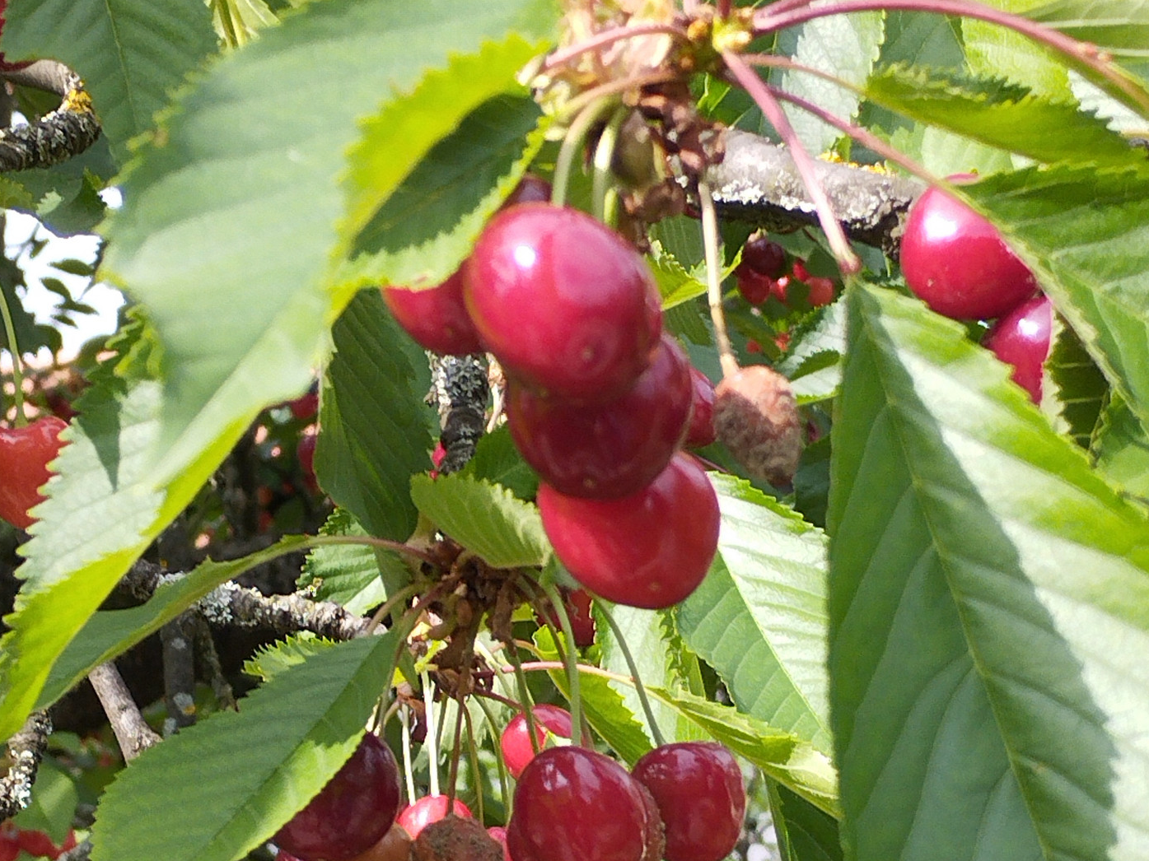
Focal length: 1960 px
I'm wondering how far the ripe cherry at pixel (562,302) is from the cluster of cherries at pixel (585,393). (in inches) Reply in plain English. As the crow flies, the cluster of cherries at pixel (585,393) to the ripe cherry at pixel (562,302) is 0.4 in.
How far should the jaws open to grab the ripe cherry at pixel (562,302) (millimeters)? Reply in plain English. The physical width of the ripe cherry at pixel (562,302) comes out to 23 mm.
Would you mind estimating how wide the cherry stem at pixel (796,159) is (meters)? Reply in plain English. The cherry stem at pixel (796,159) is approximately 0.002 m in width.
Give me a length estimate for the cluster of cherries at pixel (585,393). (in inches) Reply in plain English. In the real world, the longest dimension of the cluster of cherries at pixel (585,393) is about 2.0 in.
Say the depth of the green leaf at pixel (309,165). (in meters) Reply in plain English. The green leaf at pixel (309,165) lies at roughly 0.199 m from the camera.
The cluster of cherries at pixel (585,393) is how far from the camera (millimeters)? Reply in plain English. Looking through the camera, the cluster of cherries at pixel (585,393) is about 215 mm away.
